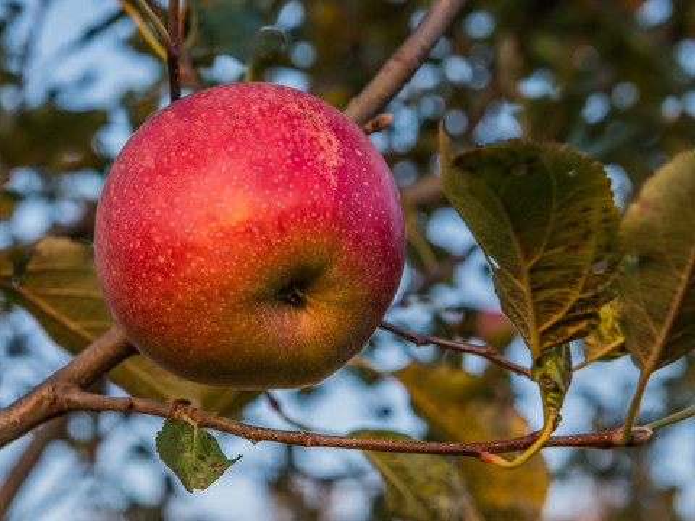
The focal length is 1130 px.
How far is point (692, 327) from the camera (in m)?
0.263
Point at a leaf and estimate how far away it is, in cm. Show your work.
Pixel: (539, 233)
Opposite edges: (498, 143), (585, 335)
Apparent span = √((585 − 498)² + (335 − 143)²) = 211 px
True span ≈ 4.9 cm
Depth = focal length × true span ÷ apparent span = 1130 × 4.9 ÷ 211 = 26.2 cm
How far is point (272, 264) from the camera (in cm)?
29.2
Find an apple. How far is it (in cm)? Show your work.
Pixel: (248, 239)
Opposite edges: (97, 213), (401, 262)
Apparent span = √((401 − 97)² + (262 − 213)²) = 308 px
True span ≈ 8.0 cm
Depth = focal length × true span ÷ apparent span = 1130 × 8.0 ÷ 308 = 29.4 cm
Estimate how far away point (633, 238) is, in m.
0.250
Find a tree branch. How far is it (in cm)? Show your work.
Pixel: (320, 440)
Opposite edges: (55, 401), (646, 440)
Apparent span = √((646 − 55)² + (440 − 401)²) = 592 px
True span ≈ 15.0 cm
Depth = focal length × true span ÷ apparent span = 1130 × 15.0 ÷ 592 = 28.6 cm
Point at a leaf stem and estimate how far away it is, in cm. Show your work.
Pixel: (526, 452)
Opposite edges: (497, 465), (556, 417)
Apparent span = √((556 − 497)² + (465 − 417)²) = 76 px
True span ≈ 1.9 cm
Depth = focal length × true span ÷ apparent span = 1130 × 1.9 ÷ 76 = 28.2 cm
